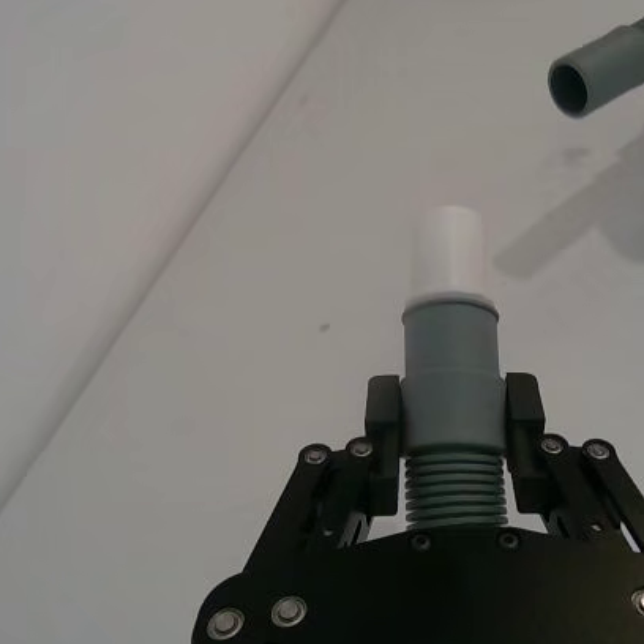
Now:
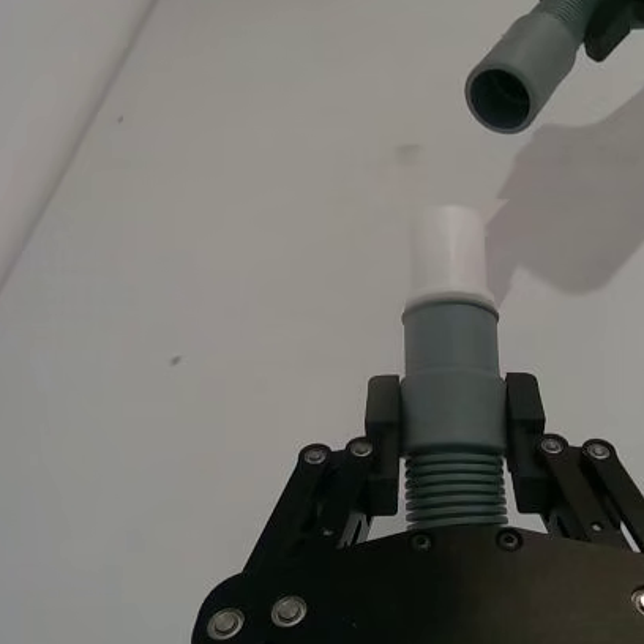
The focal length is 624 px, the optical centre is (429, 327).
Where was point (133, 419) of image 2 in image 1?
[293, 376]
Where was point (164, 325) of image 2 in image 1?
[330, 296]
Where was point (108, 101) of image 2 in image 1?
[300, 90]
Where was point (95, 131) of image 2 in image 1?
[286, 116]
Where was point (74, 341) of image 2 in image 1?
[249, 300]
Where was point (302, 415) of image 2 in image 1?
hidden
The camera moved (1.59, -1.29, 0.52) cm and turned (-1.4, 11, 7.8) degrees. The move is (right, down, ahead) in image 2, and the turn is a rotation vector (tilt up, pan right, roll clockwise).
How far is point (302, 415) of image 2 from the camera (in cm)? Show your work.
Match in image 1: hidden, so can't triangulate
Depth ~ 27.1 cm
